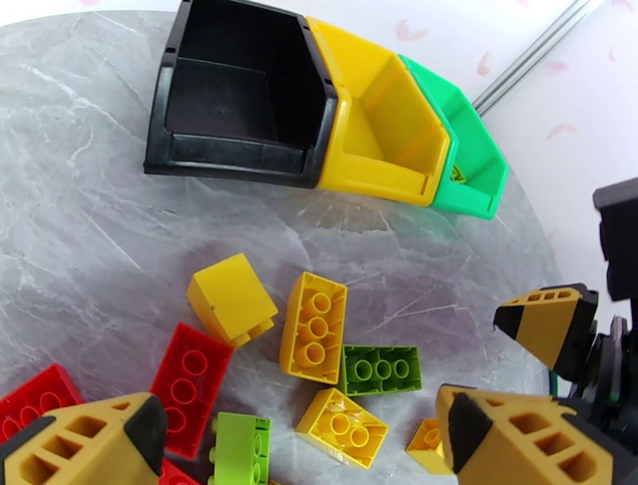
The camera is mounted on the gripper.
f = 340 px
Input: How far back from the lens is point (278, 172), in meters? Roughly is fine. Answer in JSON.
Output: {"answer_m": 0.22}
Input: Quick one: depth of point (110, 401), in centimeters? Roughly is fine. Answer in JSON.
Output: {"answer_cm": 8}
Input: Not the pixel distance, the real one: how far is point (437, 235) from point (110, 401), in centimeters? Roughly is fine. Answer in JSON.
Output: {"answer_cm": 32}
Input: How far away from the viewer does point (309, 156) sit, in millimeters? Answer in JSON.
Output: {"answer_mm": 222}
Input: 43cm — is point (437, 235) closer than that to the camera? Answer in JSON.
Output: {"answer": true}
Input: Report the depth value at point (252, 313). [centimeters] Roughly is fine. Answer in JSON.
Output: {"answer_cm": 17}
